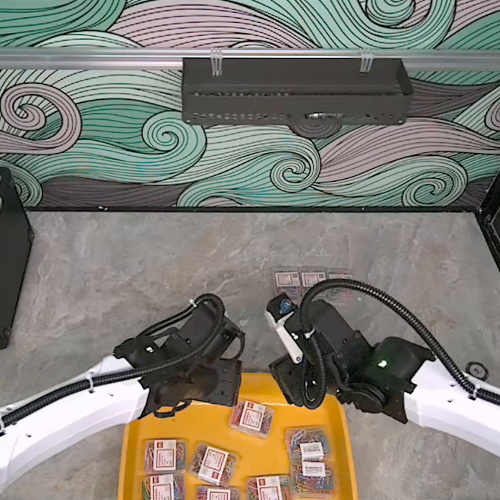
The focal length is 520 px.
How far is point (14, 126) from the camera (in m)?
1.11
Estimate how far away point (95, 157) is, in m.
1.17
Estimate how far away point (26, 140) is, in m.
1.14
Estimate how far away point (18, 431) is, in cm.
46.4
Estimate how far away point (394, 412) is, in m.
0.56
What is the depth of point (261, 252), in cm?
115.7
